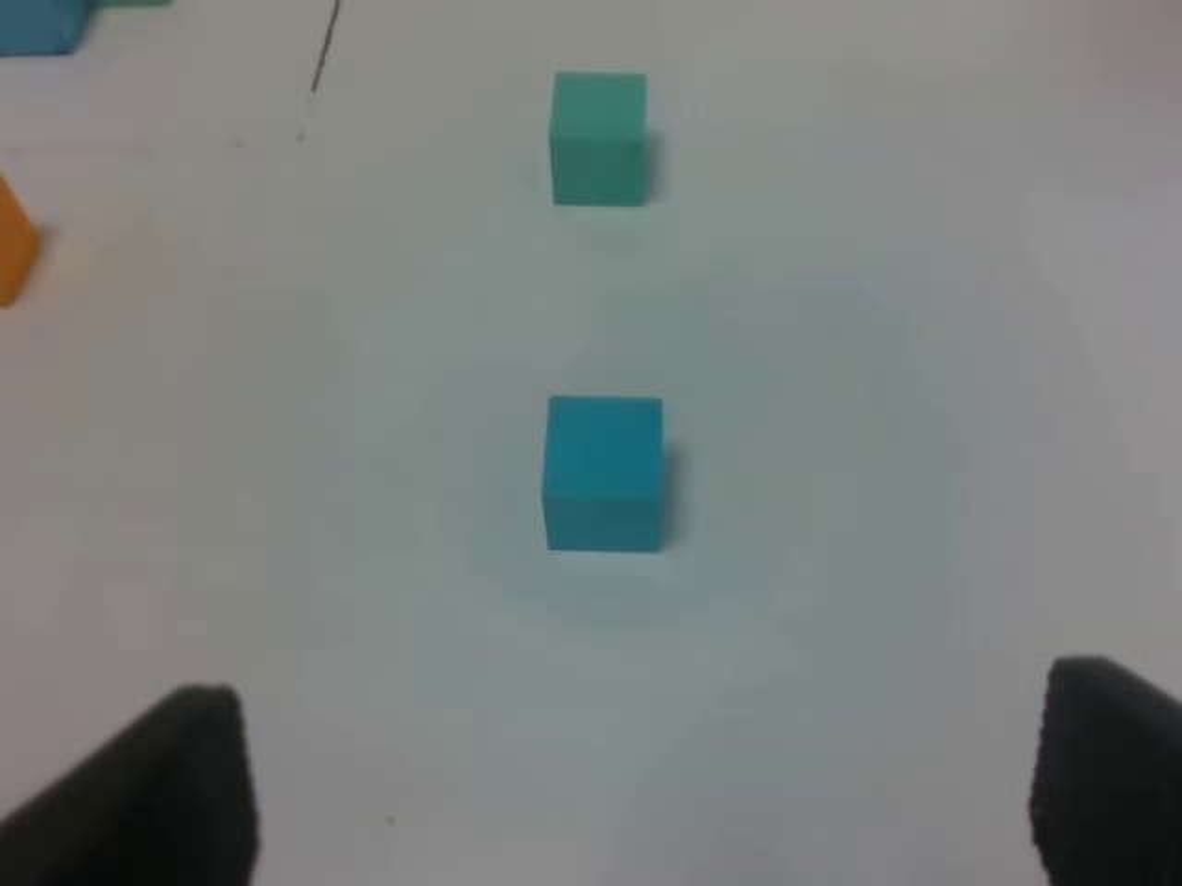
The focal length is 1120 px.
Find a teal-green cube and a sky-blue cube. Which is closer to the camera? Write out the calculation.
Teal-green cube: pixel (599, 137), depth: about 47.5 cm
Sky-blue cube: pixel (604, 473), depth: about 37.5 cm
Comparison: 37.5 < 47.5
Closer to the camera: sky-blue cube
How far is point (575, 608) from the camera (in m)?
0.391
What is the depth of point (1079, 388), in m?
0.447
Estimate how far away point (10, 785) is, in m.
0.356
